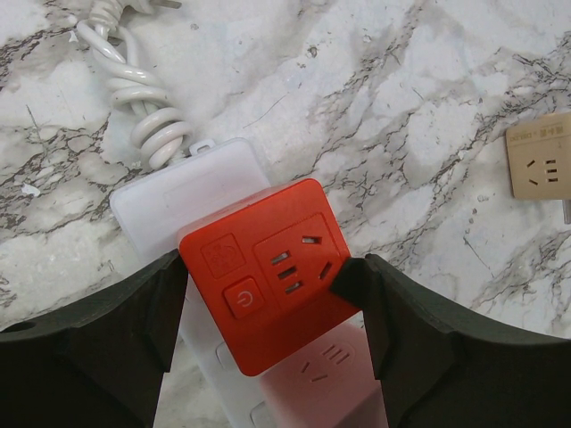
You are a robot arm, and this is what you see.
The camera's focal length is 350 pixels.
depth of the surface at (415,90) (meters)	0.250
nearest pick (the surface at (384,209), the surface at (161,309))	surface at (161,309)
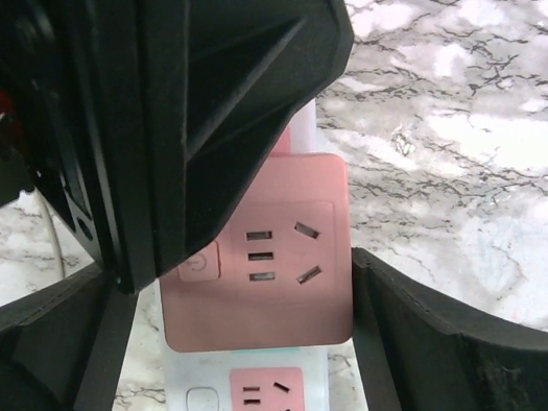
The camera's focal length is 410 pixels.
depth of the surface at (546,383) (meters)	0.050
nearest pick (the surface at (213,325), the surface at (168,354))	surface at (213,325)
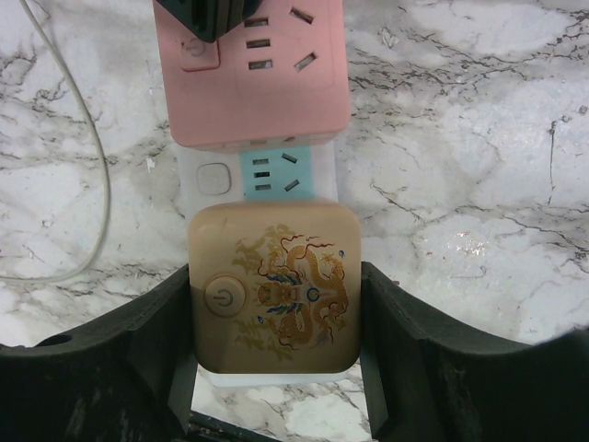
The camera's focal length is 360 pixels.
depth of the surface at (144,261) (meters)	0.249
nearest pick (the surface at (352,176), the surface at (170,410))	surface at (170,410)
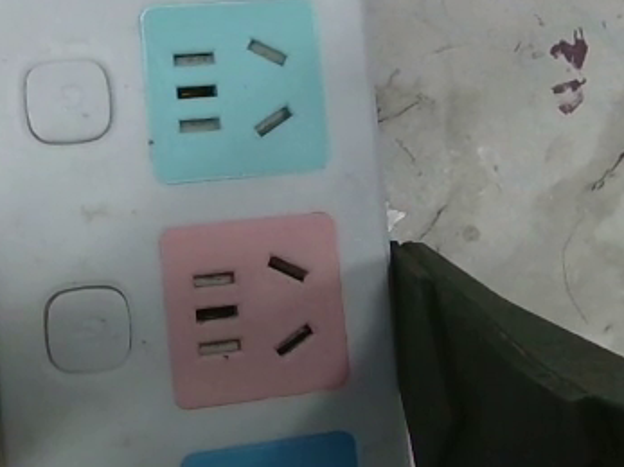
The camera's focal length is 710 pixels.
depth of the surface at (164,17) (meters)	0.124
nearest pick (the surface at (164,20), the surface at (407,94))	surface at (164,20)
